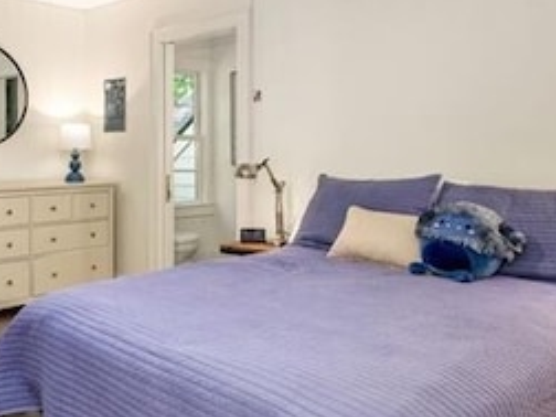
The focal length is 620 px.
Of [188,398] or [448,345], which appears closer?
[188,398]

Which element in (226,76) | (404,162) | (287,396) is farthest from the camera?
(226,76)

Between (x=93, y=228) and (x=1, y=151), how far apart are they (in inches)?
36.1

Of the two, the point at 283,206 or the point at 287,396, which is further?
the point at 283,206

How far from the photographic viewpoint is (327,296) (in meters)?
2.15

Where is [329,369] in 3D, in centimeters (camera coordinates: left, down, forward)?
(-10, 35, 147)

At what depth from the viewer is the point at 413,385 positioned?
1.42 m

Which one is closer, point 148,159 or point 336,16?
point 336,16

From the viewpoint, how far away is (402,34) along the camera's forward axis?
3.26 meters

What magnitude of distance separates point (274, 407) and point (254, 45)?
2850 mm

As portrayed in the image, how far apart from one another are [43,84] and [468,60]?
3.06 metres

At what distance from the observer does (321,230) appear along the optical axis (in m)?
3.09

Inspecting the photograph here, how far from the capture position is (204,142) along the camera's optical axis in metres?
5.42

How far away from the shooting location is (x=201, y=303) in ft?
6.46

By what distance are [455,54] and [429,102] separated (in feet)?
0.83

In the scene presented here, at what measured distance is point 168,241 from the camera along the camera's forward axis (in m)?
4.45

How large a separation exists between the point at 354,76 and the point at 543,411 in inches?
84.4

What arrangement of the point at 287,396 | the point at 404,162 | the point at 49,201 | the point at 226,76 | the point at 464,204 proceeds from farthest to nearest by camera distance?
the point at 226,76 → the point at 49,201 → the point at 404,162 → the point at 464,204 → the point at 287,396

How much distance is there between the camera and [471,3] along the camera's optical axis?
3066 mm

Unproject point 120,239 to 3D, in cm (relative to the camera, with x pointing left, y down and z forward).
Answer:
(125, 24, 468)

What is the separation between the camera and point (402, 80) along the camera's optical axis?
3287 millimetres

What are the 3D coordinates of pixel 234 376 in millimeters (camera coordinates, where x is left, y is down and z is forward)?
(110, 372, 1426)

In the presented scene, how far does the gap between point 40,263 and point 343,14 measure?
8.36ft
